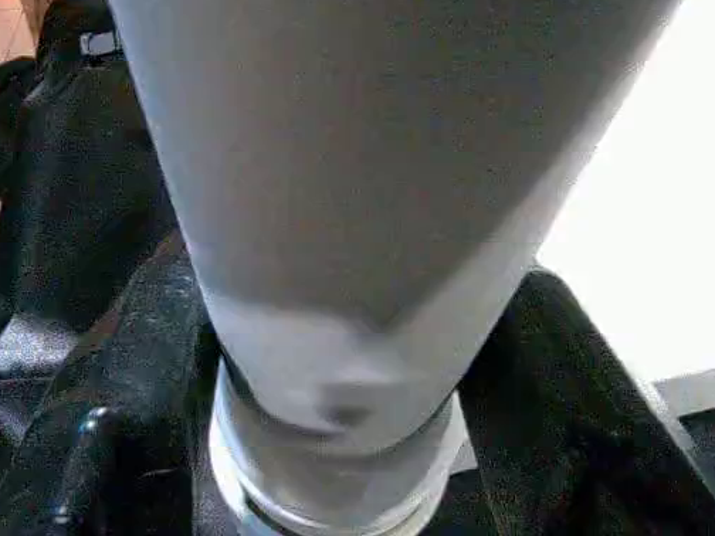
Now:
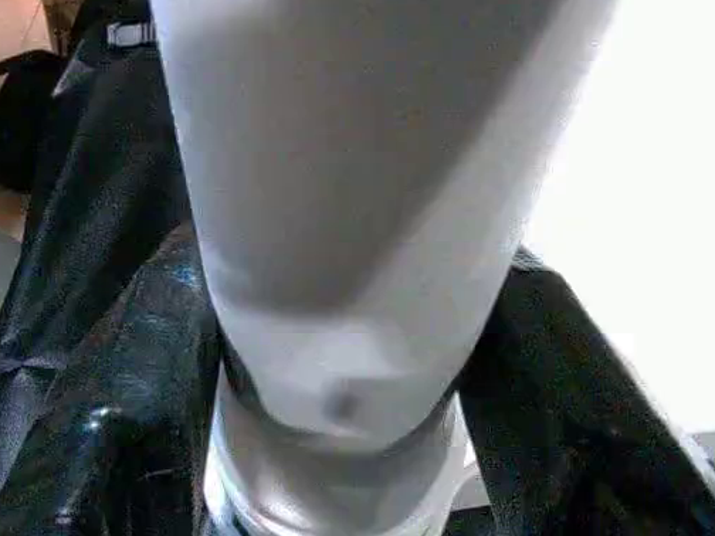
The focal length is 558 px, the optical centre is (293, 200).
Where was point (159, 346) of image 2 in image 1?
on the gripper
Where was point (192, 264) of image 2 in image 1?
on the gripper
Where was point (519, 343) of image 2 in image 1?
on the gripper
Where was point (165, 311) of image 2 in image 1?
on the gripper
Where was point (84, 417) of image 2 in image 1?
on the gripper
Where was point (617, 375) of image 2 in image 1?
on the gripper
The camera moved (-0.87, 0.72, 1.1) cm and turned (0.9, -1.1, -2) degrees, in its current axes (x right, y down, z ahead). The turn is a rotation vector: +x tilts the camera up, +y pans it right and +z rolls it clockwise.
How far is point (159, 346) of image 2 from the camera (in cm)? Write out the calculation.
Match in image 1: it moves with the camera, so can't triangulate
Estimated depth: about 6.7 cm
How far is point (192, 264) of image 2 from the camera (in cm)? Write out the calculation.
Match in image 1: it moves with the camera, so can't triangulate
Estimated depth: about 8.1 cm
